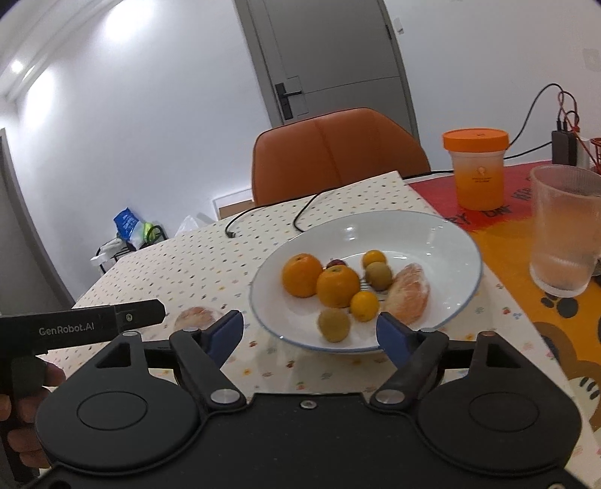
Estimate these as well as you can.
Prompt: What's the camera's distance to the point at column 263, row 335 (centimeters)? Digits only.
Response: 24.1

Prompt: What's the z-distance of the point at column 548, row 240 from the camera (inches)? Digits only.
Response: 6.4

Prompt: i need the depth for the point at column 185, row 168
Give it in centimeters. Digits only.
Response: 167.0

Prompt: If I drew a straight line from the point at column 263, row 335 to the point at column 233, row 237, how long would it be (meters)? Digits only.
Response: 0.273

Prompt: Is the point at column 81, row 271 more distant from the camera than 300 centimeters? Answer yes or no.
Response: no

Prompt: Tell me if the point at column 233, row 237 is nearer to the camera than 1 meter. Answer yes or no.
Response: yes

